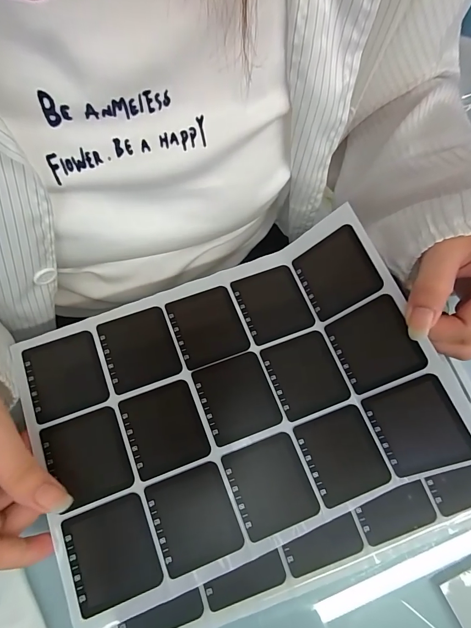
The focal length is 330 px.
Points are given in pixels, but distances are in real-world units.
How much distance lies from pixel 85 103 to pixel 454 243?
22.8 centimetres

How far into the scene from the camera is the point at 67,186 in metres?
0.214

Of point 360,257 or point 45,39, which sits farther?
point 360,257

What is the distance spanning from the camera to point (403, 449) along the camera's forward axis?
0.205 meters

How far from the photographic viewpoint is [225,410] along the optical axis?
0.722ft

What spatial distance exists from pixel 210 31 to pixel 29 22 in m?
0.082

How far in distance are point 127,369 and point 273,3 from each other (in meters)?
0.222

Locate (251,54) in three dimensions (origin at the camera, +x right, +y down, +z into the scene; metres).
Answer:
(0.008, -0.135, 0.199)

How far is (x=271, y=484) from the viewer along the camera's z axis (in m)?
0.201

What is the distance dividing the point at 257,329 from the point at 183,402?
76 mm

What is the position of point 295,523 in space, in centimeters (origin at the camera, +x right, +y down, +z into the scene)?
(3.8, 13.4, 19.2)

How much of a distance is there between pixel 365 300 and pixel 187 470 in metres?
0.168

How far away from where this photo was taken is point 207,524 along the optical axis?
19.0 cm

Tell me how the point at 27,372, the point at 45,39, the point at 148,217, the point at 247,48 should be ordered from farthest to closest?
the point at 148,217 → the point at 27,372 → the point at 247,48 → the point at 45,39

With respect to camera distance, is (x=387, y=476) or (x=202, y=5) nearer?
(x=202, y=5)

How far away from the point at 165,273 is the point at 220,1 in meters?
0.188

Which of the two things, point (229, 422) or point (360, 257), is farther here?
point (360, 257)

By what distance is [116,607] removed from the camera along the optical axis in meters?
0.167

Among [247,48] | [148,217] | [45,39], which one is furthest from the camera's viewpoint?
[148,217]

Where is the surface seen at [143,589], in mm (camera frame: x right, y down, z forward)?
(-55, 164, 172)

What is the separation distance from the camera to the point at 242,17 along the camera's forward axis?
0.185 meters

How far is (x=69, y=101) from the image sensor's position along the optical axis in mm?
195

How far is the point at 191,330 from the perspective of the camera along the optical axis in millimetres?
244
